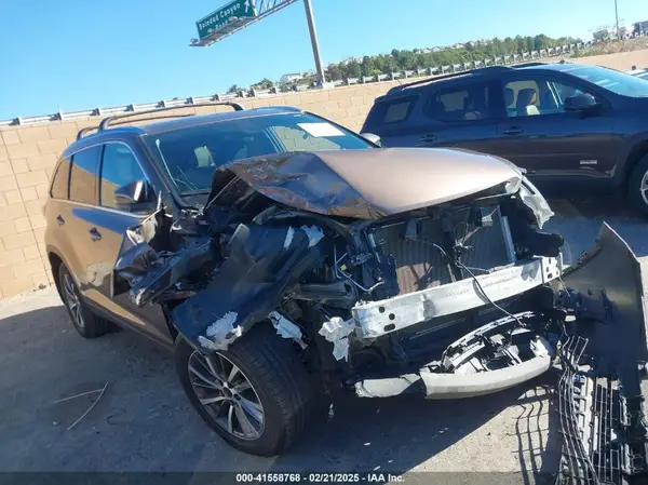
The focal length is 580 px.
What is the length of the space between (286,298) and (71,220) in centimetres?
280

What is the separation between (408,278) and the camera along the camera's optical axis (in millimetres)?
3006

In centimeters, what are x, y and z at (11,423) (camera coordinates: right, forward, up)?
(-223, 411, -130)

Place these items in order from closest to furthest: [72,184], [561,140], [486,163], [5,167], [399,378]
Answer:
1. [399,378]
2. [486,163]
3. [72,184]
4. [561,140]
5. [5,167]

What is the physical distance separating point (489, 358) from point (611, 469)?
2.50 ft

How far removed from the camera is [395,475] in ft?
9.44

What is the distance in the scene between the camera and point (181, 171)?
3.85 metres

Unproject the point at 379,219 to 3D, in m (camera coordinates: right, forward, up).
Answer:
(0.27, 2.83, 0.11)

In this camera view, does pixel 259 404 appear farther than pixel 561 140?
No

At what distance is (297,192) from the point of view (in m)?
2.92

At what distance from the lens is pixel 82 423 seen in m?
3.91

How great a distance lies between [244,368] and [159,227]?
3.76ft

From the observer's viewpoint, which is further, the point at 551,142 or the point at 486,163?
the point at 551,142

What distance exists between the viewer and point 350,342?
269 centimetres

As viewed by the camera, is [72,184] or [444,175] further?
[72,184]

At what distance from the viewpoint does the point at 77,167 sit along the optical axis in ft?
16.5

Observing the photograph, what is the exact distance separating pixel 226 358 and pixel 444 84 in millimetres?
5691

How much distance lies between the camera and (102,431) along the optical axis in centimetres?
377

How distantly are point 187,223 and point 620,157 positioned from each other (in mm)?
4739

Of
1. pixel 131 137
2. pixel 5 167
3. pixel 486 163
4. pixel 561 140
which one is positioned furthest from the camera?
pixel 5 167

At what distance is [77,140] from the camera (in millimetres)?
5203

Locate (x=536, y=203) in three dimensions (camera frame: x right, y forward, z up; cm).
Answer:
(123, 333, 22)

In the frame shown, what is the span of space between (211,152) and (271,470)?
84.7 inches
